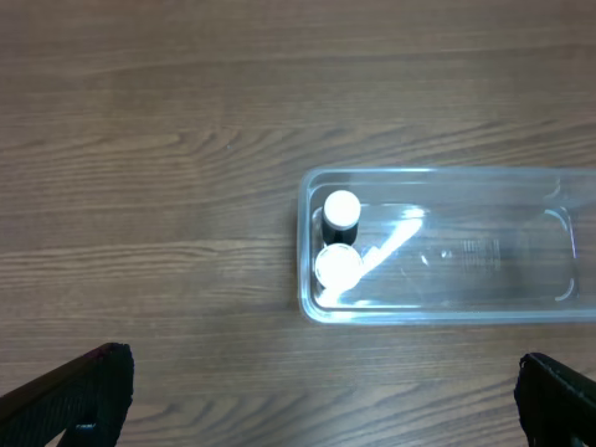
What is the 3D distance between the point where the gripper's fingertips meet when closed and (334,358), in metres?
0.33

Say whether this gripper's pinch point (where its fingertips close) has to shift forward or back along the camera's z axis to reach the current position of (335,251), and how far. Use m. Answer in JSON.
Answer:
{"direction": "forward", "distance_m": 0.192}

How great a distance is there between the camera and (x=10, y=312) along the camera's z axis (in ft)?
1.39

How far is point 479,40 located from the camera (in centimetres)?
48.2

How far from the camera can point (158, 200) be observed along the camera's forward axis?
444 mm

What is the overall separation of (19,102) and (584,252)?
0.66 meters

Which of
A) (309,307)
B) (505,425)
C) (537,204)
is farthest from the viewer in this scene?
(537,204)

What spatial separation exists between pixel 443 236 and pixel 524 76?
0.23 metres

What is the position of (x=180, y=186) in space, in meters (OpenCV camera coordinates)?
(-0.127, -0.040, 0.447)

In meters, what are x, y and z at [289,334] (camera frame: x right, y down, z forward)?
(-0.008, 0.114, 0.415)

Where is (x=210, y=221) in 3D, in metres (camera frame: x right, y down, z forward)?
(-0.093, -0.002, 0.439)

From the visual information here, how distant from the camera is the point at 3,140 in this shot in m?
0.46

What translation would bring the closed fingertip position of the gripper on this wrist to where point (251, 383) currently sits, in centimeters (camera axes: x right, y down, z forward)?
(-5.1, 12.6, 31.1)

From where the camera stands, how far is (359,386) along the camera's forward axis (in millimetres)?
404

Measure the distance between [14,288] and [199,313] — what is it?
0.19m

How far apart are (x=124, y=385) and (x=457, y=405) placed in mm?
393

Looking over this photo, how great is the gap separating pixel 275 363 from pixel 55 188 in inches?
11.82

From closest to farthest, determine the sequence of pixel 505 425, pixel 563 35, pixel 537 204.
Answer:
pixel 505 425 < pixel 537 204 < pixel 563 35

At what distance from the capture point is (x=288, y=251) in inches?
17.01

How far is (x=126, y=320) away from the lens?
41.9cm

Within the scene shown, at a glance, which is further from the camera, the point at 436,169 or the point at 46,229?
the point at 46,229

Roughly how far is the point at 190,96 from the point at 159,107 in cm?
3.7

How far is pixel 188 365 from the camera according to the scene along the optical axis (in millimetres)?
410

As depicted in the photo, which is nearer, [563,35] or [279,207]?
[279,207]

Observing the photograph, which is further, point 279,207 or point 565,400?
point 279,207

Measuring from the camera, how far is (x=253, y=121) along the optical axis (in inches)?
18.21

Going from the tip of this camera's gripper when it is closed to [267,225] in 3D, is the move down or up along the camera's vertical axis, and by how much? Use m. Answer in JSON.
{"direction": "up", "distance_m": 0.032}
